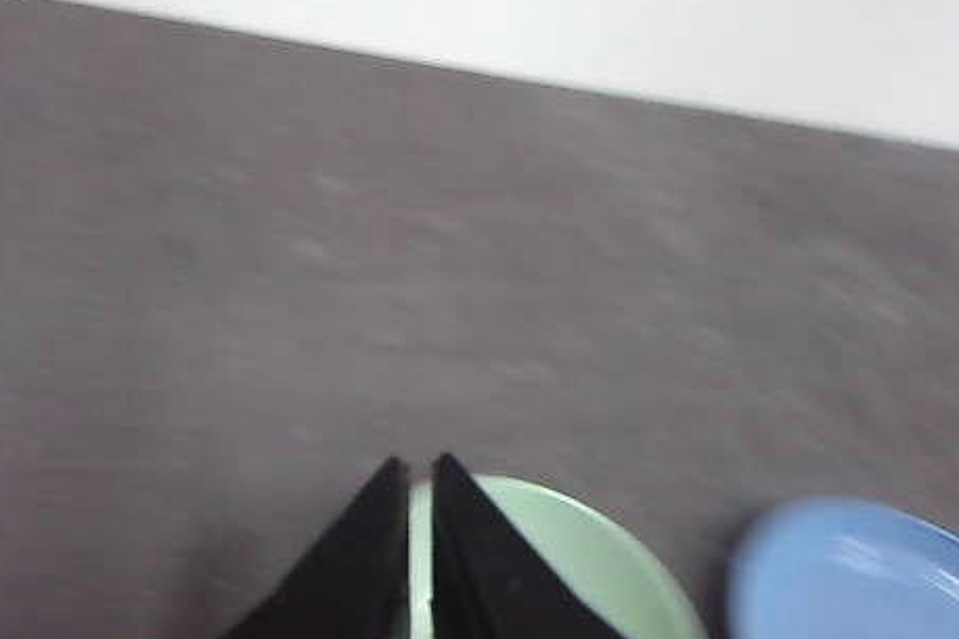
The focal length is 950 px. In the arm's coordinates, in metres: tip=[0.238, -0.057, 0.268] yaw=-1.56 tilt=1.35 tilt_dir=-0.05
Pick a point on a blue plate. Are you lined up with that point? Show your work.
Blue plate: pixel (899, 635)
Spot straight below the gripper: below the picture
Offset right in the picture: about 0.293 m
Offset up in the picture: about 0.188 m
Picture right, in the arm's axes = (cos(yaw), sin(yaw)) = (cos(-1.56), sin(-1.56)) = (0.011, -1.000)
Picture up, in the arm's axes = (-sin(yaw), cos(yaw)) = (1.000, 0.011)
Move = offset right * picture right + offset up * picture up = 0.293 * (0.011, -1.000) + 0.188 * (1.000, 0.011) = (0.191, -0.291) m
New position = tip + move = (0.238, -0.057) + (0.191, -0.291) = (0.429, -0.348) m
Length of the move = sqrt(0.191^2 + (-0.291)^2) = 0.348 m
Lined up (within 0.02 m)? 0.348 >= 0.02, so no
